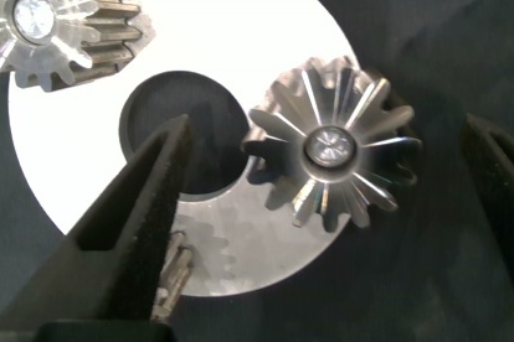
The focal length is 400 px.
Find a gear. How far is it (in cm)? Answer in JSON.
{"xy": [328, 145], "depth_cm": 10.7}
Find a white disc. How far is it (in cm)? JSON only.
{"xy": [240, 21], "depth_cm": 13.4}
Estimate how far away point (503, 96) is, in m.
0.140
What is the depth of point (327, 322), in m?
0.174
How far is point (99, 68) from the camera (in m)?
0.127
